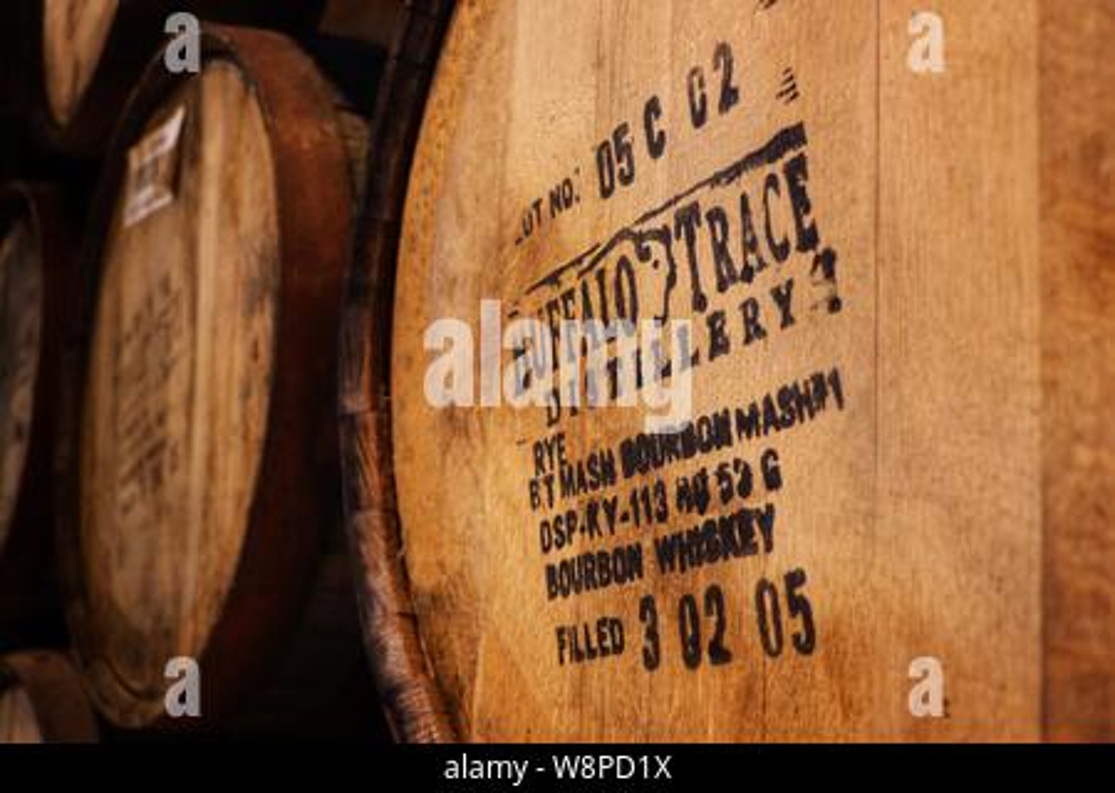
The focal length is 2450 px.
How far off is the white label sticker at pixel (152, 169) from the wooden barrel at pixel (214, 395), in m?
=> about 0.33 meters
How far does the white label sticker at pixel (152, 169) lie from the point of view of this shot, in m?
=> about 2.20 meters
